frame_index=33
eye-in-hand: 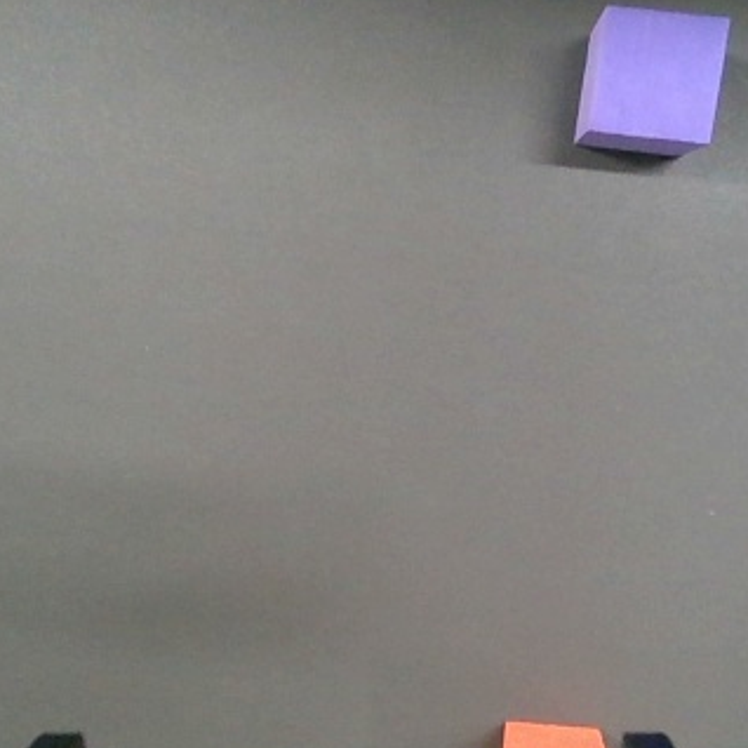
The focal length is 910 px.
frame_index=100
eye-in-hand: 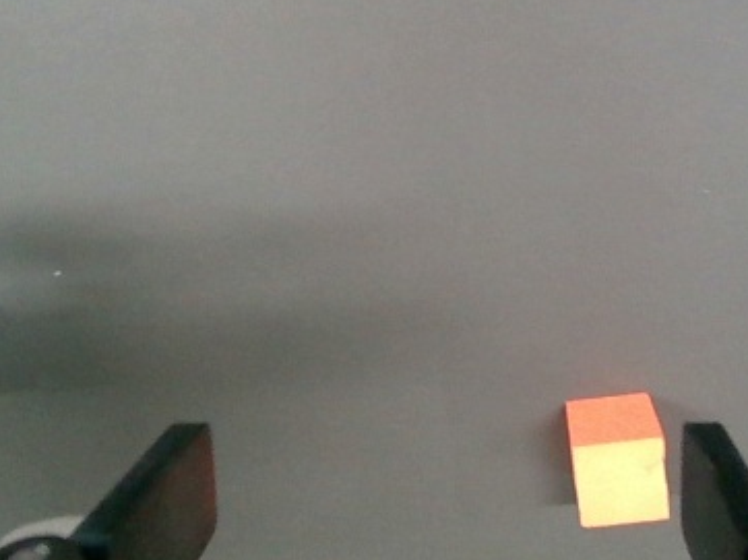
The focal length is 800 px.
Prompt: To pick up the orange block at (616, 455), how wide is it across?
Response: 64mm

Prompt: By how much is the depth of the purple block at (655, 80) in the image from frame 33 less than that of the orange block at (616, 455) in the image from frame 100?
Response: 83mm

